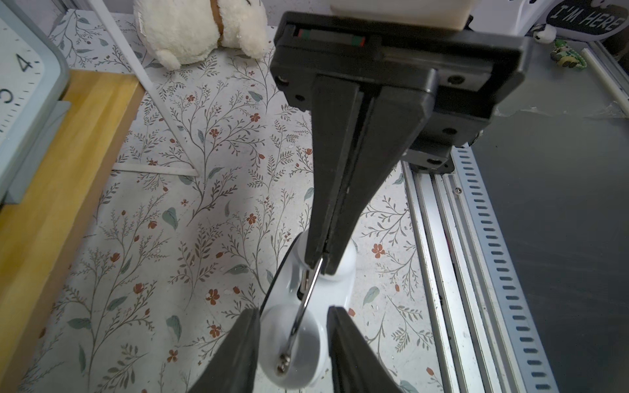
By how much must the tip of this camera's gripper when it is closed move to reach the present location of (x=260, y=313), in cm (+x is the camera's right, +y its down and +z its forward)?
(-2.0, 0.7, 1.9)

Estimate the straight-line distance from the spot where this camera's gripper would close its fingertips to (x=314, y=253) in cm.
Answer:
2.9

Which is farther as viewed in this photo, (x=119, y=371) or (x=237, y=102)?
(x=237, y=102)

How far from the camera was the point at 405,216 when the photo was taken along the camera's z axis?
13.04 inches

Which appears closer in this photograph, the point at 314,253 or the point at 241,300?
the point at 314,253

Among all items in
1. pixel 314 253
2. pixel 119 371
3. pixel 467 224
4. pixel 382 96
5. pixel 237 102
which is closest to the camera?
pixel 382 96

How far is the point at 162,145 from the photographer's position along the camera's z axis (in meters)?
0.353

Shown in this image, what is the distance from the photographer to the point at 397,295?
28.7 cm

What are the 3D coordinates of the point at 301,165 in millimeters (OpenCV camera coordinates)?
(3, -44, 357)

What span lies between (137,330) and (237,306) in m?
0.114

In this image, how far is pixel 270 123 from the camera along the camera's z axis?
0.386 metres

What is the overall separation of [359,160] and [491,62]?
2.19 inches

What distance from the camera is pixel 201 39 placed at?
1.245 feet

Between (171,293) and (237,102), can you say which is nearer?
(171,293)

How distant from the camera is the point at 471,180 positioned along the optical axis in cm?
36.3

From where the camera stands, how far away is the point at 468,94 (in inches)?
3.36

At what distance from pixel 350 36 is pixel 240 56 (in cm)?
43.8

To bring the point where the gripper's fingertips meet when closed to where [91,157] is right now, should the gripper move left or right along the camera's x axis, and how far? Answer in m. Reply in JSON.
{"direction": "left", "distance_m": 0.154}

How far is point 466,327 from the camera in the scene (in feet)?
0.912

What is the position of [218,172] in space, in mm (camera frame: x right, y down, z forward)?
(-126, -32, 341)

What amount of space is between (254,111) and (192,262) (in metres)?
0.254

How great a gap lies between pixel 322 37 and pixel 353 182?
0.181 feet

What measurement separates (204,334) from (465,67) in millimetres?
315

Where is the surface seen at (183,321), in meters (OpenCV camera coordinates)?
(-0.137, 0.141, 0.261)

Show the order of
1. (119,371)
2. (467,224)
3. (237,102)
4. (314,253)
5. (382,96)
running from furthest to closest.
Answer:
1. (237,102)
2. (467,224)
3. (119,371)
4. (314,253)
5. (382,96)

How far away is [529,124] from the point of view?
1.387 ft

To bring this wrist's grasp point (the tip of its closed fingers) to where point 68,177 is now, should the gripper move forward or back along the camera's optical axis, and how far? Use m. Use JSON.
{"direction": "forward", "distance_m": 0.060}
